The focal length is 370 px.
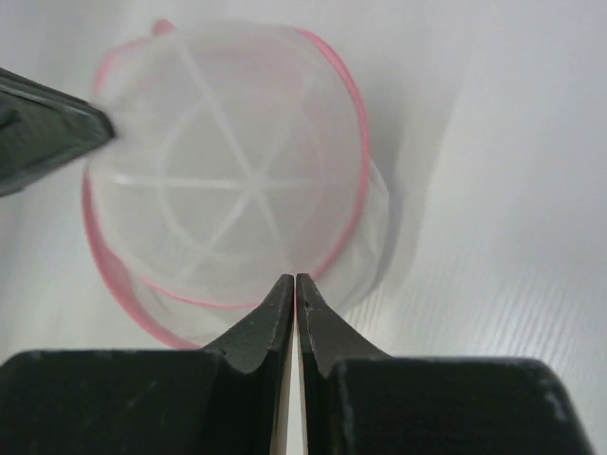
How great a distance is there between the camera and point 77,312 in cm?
36.4

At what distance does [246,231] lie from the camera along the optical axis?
0.17m

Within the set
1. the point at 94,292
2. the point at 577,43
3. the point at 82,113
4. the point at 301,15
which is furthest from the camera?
the point at 94,292

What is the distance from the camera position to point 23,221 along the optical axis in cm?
40.4

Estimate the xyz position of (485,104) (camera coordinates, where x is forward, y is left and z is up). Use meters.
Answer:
(0.255, -0.126, 0.087)

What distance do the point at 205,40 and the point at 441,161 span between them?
0.17 metres

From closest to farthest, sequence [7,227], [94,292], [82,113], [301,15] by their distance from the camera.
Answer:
1. [82,113]
2. [301,15]
3. [94,292]
4. [7,227]

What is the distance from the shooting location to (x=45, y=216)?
39.3 centimetres

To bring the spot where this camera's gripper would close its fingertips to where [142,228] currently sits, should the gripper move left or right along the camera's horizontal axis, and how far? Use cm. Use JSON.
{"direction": "left", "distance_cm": 6.9}

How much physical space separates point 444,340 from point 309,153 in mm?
162

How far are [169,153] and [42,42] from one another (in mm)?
397

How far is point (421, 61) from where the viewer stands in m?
0.27

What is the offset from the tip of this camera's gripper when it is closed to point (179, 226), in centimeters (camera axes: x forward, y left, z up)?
(1.9, 5.2, 2.2)

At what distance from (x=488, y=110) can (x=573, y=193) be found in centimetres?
7.7

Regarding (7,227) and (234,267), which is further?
(7,227)

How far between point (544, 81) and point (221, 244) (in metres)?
0.24

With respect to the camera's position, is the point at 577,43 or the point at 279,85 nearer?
the point at 279,85

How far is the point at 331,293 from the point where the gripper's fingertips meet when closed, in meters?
0.12

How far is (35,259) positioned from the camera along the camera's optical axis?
39.2 cm

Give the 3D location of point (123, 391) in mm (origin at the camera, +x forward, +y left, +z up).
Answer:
(32, 16, -14)

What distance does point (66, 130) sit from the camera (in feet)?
0.51

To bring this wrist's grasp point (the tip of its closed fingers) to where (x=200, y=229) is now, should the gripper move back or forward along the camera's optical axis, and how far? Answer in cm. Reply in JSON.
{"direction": "forward", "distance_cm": 2.0}

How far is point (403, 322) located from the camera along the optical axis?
0.849 ft

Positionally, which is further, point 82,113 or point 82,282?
point 82,282

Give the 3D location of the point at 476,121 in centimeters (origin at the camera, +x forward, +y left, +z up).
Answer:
(25.6, -12.0, 7.6)

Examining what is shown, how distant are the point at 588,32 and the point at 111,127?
292mm

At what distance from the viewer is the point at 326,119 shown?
0.561ft
